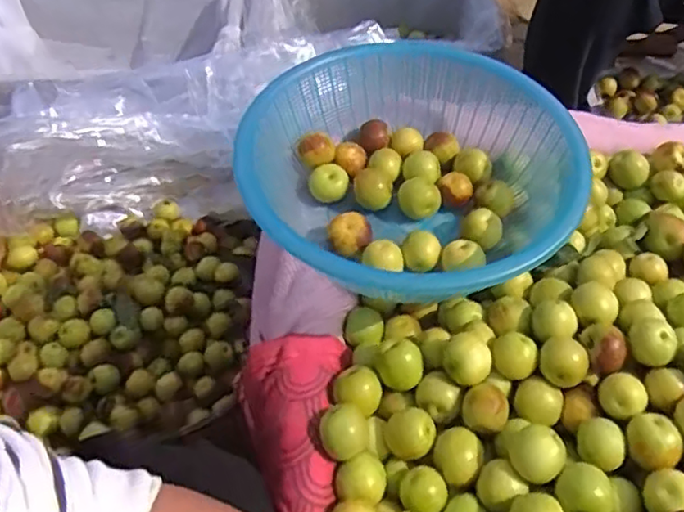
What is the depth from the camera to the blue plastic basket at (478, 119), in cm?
52.3
